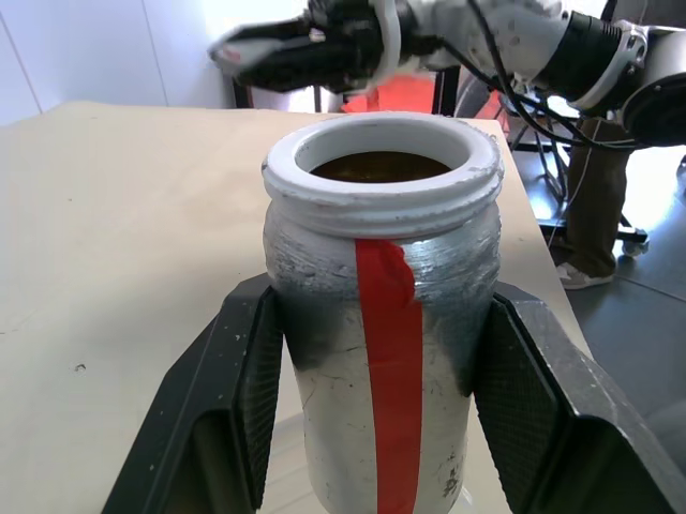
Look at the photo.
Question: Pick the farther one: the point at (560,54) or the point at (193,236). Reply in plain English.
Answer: The point at (193,236), it's more distant.

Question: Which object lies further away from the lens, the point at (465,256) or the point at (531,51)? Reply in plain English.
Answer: The farther one is the point at (531,51).

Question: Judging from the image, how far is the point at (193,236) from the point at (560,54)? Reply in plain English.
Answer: roughly 31.7 centimeters

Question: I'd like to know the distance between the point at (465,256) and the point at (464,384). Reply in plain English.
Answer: approx 3.0 centimeters

